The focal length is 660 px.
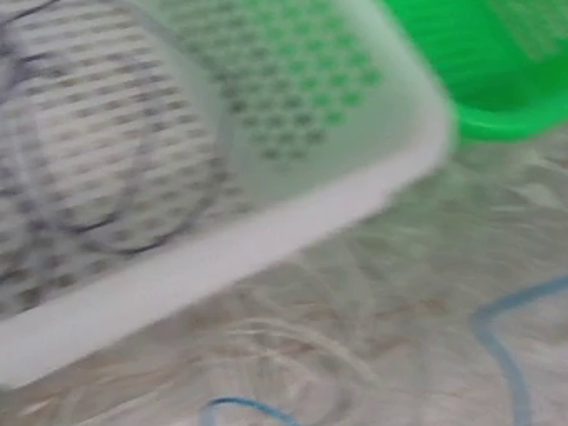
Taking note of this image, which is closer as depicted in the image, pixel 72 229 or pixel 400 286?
pixel 72 229

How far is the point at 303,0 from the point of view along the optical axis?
30.4cm

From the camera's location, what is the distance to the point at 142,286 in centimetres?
18.2

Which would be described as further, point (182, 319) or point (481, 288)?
point (481, 288)

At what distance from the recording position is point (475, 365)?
0.347 m

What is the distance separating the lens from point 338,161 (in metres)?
0.304

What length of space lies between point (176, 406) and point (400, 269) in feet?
0.481

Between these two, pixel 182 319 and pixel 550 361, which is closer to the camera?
pixel 182 319

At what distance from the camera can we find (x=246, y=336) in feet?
0.996

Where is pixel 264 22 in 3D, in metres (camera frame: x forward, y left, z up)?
(0.320, 0.009, 0.092)

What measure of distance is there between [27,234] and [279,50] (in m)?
0.143

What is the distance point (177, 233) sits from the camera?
31.0cm

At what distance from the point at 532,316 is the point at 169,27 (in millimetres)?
264

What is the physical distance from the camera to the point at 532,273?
398mm

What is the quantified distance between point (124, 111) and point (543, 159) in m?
0.293

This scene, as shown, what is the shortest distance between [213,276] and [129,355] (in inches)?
4.14

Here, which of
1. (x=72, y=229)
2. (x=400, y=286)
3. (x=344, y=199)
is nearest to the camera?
(x=344, y=199)

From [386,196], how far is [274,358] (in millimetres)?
107

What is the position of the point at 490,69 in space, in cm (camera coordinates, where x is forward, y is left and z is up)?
(47.9, -15.1, 10.5)

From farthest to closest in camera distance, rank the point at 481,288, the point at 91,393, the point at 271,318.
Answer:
the point at 481,288 → the point at 271,318 → the point at 91,393

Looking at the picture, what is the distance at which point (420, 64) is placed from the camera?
0.918ft

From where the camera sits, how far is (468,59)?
0.474 m

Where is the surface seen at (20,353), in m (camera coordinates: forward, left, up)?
(0.161, 0.065, -0.035)
